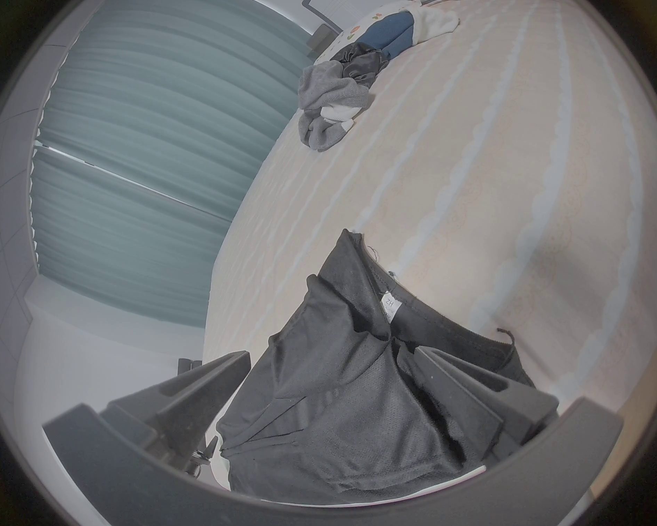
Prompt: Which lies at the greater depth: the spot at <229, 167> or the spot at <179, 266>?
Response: spot at <179, 266>

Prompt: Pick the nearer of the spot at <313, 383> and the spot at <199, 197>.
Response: spot at <313, 383>

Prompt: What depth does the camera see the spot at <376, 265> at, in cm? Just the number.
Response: 16.9

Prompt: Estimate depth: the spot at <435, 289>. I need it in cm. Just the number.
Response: 12.4

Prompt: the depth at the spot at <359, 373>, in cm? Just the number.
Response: 13.4

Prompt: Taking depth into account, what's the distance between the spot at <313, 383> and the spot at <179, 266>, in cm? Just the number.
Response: 202.3

